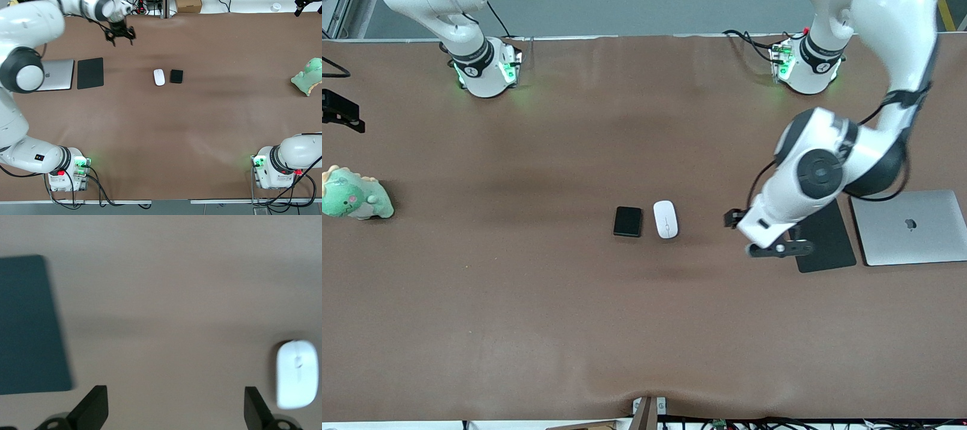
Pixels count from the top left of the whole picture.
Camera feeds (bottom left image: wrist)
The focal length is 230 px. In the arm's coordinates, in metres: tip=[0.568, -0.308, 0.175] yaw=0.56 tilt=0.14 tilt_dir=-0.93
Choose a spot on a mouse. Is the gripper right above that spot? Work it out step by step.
Mouse: at (296, 373)
Going straight down, the gripper lands at: (181, 326)
Offset right in the picture ≈ 0.163 m
Offset up in the picture ≈ -0.068 m
Picture right, in the arm's axes = (cos(yaw), sin(yaw)) = (cos(0.56), sin(0.56)) = (0.847, 0.531)
Picture up, in the arm's axes = (-sin(yaw), cos(yaw)) = (-0.531, 0.847)
Move = offset right · picture right + offset up · picture up = 0.163 · (0.847, 0.531) + (-0.068) · (-0.531, 0.847) = (0.174, 0.029) m
Target = tip + move = (0.568, -0.308) + (0.174, 0.029) = (0.742, -0.279) m
Length of the move = √(0.174² + 0.029²) = 0.176 m
Lined up (within 0.02 m)? 0.176 ≥ 0.02, so no
